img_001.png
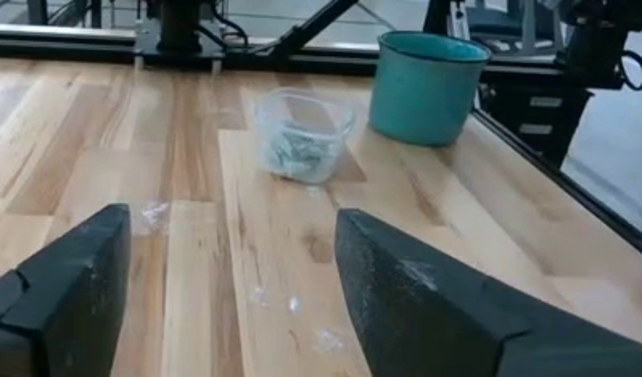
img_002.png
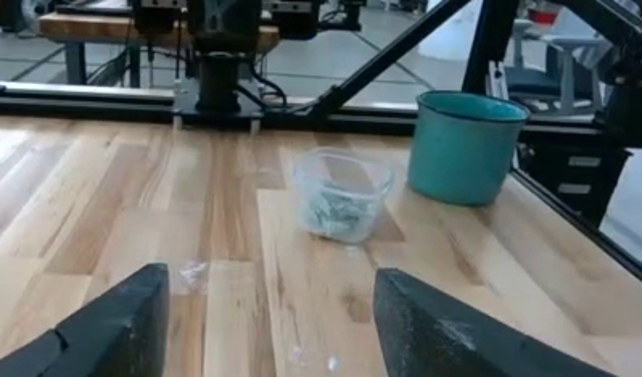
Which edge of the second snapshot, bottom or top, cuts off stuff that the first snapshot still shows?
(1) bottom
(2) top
1
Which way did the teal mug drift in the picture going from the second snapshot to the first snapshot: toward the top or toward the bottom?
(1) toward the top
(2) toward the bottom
1
